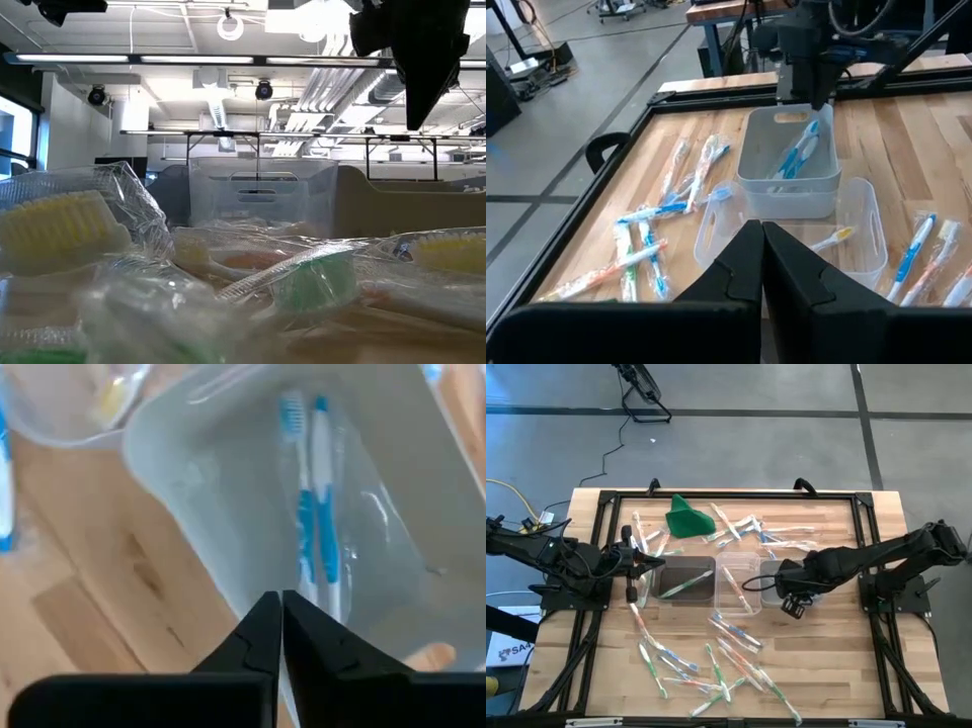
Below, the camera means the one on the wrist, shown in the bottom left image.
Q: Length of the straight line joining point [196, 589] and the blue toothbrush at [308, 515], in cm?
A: 9.3 centimeters.
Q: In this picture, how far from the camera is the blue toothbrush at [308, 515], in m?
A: 0.218 meters.
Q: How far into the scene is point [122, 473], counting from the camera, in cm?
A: 22.0 centimeters.
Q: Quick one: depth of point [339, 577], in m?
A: 0.225 meters.
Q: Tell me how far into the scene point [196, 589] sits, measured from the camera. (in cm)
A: 23.2 centimeters.
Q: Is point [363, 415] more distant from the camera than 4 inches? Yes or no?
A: Yes.
